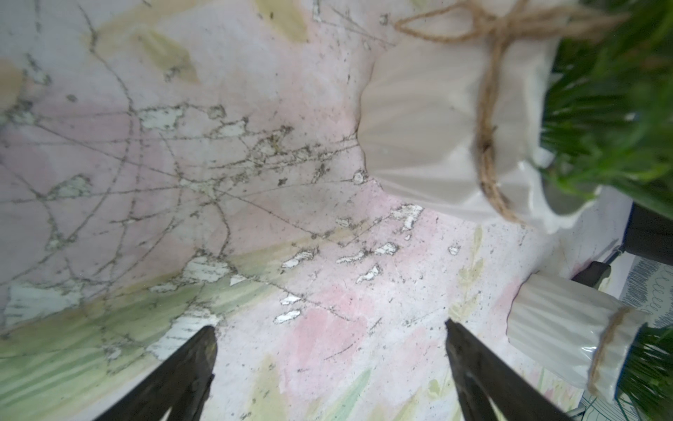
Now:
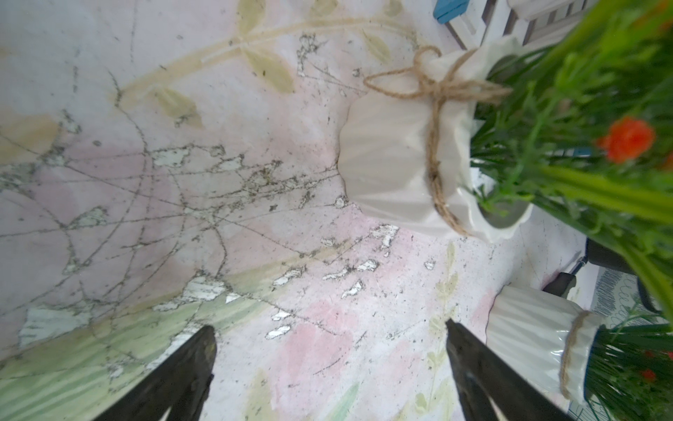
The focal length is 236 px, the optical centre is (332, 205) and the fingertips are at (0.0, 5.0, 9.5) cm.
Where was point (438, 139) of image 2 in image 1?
[497, 96]
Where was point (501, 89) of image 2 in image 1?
[605, 17]
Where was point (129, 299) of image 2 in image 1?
[122, 278]
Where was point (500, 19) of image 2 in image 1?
out of view
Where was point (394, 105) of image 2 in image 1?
[437, 52]
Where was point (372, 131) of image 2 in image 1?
[404, 89]
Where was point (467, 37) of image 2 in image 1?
out of view
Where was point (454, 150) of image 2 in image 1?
[521, 109]
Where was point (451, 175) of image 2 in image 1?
[511, 145]
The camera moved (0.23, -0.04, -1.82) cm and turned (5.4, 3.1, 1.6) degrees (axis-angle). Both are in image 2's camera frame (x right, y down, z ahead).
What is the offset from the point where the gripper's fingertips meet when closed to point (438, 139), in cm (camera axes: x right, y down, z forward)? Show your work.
Match in image 1: (497, 96)
Lens distortion: small
With the camera's turn undone = (497, 96) rotated by (-5.4, -3.1, -1.6) degrees = (470, 121)
Shift in x = 470 − 438 = 32 px
Pixels from centre = 470 − 332 = 138 px
Depth = (focal length × move right − pixels from centre × move ahead) ÷ shift = (236 × 0.23 − 138 × (-1.82)) ÷ 32 = (54.28 − (-251.16)) ÷ 32 = 305.44 ÷ 32 = 9.5 cm
Right of the camera ≈ 4.3 cm
Down from the camera ≈ -2.5 cm
From the fingertips = (right, down, depth) − fingertips = (4.3, -2.5, 9.5) − (0.0, 5.0, 9.5) = (4.3, -7.5, 0.0) cm
Between the fingers? no
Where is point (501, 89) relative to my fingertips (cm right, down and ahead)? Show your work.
Match in image 1: (605, 17)
Lens distortion: small
With the camera's turn undone = (605, 17) rotated by (-5.4, -3.1, -1.6) degrees = (557, 53)
Shift in x = 557 − 501 = 56 px
Pixels from centre = 557 − 332 = 225 px
Depth = (focal length × move right − pixels from centre × move ahead) ÷ shift = (236 × 0.23 − 225 × (-1.82)) ÷ 56 = (54.28 − (-409.5)) ÷ 56 = 463.78 ÷ 56 = 8.3 cm
Right of the camera ≈ 5.9 cm
Down from the camera ≈ -3.8 cm
From the fingertips = (right, down, depth) − fingertips = (5.9, -3.8, 8.3) − (0.0, 5.0, 9.5) = (5.9, -8.8, -1.2) cm
Between the fingers? no
